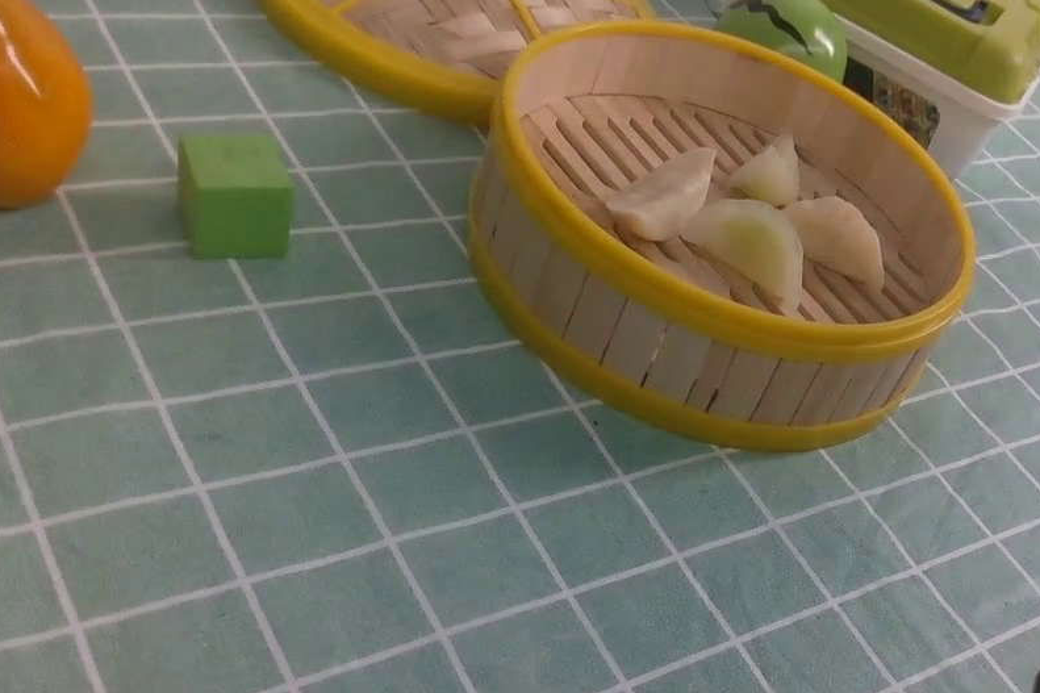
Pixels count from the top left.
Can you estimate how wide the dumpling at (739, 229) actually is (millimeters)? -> Maybe 31 mm.
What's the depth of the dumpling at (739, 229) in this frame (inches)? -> It's roughly 20.2 in from the lens.
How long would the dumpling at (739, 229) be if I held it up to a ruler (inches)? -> I'd put the dumpling at (739, 229) at 2.0 in.
